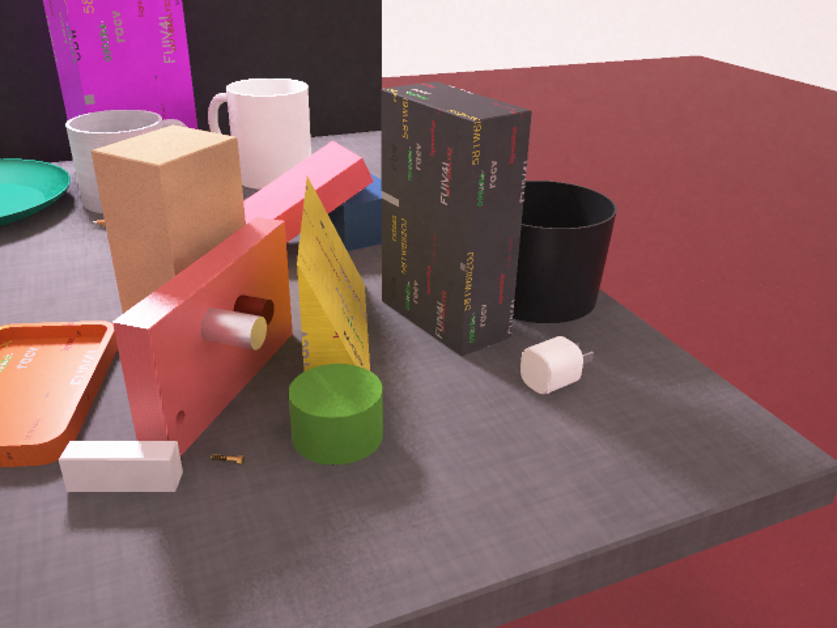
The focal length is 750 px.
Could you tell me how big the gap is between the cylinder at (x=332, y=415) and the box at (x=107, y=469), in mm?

Approx. 61 millimetres.

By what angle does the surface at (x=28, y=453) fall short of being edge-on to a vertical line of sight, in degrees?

Approx. 0 deg.

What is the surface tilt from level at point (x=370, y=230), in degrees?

Approx. 90 deg.

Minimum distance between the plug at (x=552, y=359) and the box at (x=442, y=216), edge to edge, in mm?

Approx. 42 millimetres.

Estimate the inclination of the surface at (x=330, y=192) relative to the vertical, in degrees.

Approx. 0 deg.

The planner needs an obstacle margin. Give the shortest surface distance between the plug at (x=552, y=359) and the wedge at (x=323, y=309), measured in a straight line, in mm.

Approx. 96 millimetres.

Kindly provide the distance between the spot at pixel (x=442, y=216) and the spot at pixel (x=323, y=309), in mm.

Approx. 103 millimetres.

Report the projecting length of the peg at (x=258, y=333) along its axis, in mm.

Approx. 30 millimetres.

